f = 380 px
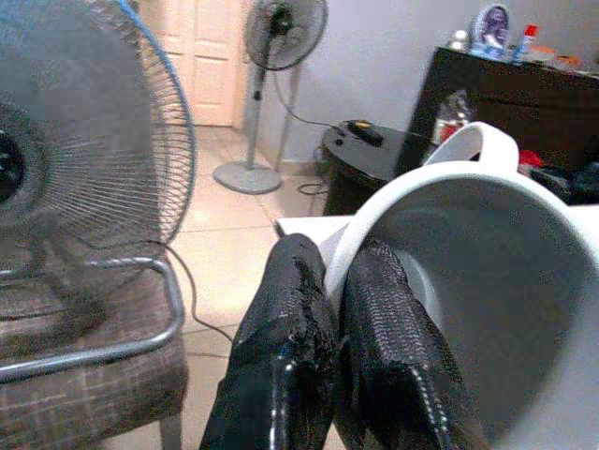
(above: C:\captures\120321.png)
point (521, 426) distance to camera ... 95 mm
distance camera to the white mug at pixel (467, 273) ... 117 mm
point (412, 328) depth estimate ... 60 mm
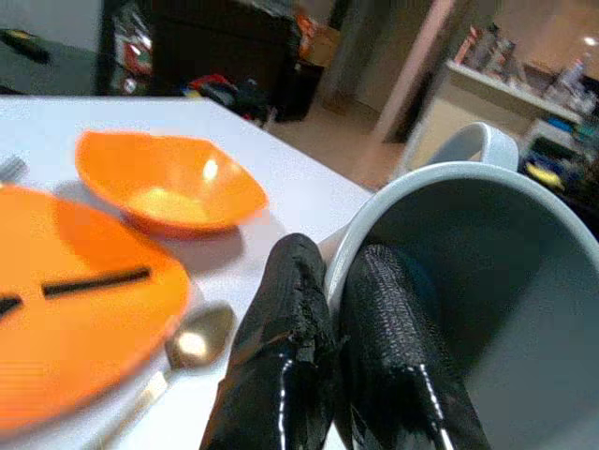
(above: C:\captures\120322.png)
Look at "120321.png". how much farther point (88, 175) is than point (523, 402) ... 366 mm
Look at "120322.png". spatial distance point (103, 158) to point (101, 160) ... 4 mm
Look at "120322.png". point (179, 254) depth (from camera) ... 366 mm
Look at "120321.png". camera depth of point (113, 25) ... 415 mm
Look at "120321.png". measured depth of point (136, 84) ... 444 mm
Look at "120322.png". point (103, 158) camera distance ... 384 mm
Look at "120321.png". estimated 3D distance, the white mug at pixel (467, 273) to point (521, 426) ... 42 mm
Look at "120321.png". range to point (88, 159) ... 458 mm
